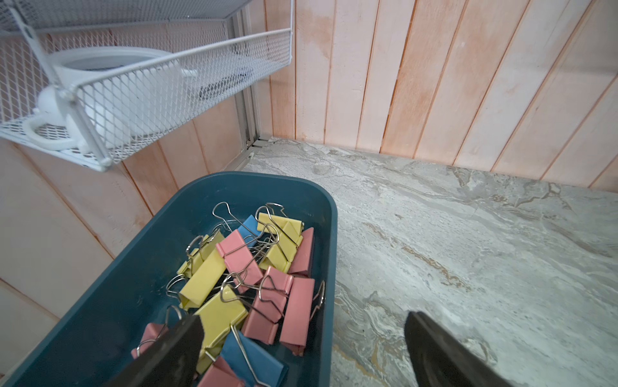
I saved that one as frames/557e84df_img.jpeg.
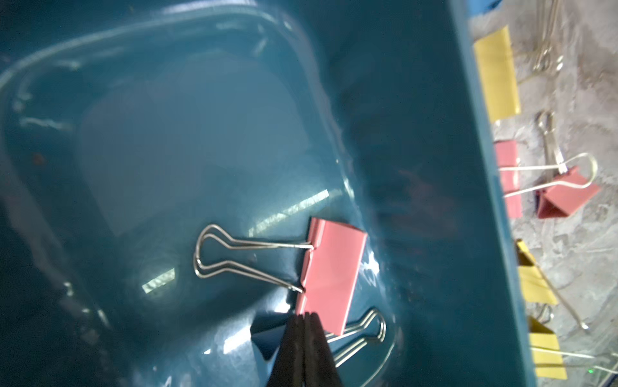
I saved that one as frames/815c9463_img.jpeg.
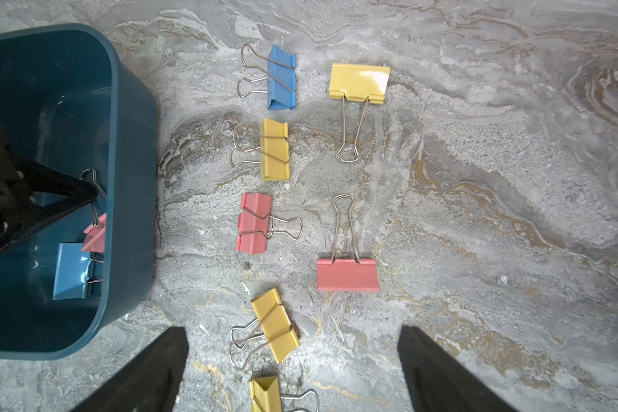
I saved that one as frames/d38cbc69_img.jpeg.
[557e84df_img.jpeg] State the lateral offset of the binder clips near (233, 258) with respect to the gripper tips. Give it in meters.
left: 0.067
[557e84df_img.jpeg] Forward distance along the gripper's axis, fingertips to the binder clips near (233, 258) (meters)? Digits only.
0.100
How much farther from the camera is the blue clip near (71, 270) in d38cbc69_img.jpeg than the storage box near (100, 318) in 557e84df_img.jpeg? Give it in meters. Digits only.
0.074
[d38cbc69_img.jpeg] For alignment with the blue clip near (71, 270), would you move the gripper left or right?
left
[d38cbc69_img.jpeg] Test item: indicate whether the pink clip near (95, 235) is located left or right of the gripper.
left
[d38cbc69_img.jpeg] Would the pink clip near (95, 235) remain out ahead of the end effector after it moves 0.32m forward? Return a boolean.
False
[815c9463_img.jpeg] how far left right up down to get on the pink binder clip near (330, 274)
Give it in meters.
right: 0.013, then up: 0.009
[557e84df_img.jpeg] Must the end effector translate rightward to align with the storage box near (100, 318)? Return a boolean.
False
